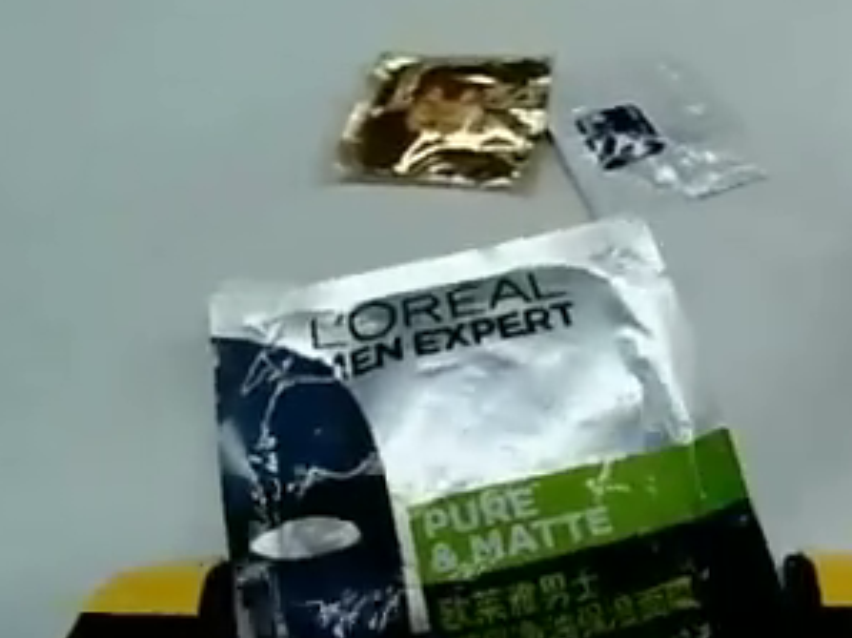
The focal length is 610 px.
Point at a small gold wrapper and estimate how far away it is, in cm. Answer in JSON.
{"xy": [441, 121], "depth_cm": 19.1}
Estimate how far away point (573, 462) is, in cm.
13.1
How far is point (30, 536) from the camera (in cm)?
12.0
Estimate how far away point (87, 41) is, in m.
0.242
